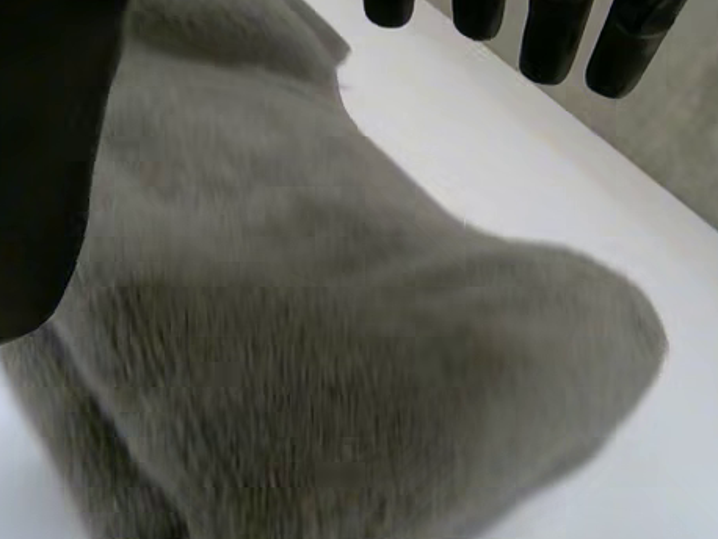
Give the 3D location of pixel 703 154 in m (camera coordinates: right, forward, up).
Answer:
(0.355, 0.630, 0.119)

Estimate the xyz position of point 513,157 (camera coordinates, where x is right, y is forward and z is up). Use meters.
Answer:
(0.127, 0.505, 0.092)

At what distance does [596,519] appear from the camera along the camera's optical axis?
258 millimetres

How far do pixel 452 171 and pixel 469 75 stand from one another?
0.826ft

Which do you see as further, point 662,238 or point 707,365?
point 662,238

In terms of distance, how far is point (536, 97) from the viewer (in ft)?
2.328

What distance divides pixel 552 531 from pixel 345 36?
0.440 meters

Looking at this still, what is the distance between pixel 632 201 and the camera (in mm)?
567

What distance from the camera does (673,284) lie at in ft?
1.507

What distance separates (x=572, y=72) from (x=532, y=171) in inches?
11.24

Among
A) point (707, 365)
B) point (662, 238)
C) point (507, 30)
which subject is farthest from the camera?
point (507, 30)

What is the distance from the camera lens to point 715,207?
627 mm

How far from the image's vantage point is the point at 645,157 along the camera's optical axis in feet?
2.203

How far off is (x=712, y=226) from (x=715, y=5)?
222 millimetres

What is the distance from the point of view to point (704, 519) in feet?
0.936

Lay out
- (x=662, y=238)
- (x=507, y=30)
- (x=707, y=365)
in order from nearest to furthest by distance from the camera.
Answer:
1. (x=707, y=365)
2. (x=662, y=238)
3. (x=507, y=30)

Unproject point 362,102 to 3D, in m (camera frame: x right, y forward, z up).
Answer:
(0.003, 0.446, 0.121)

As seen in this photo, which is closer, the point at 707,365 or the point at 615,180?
the point at 707,365

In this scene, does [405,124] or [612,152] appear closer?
[405,124]

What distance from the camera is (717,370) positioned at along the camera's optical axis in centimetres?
39.3

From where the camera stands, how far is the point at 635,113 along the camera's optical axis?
67.4 centimetres

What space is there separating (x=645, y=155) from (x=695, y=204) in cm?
7.5

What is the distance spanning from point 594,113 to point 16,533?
2.279 feet
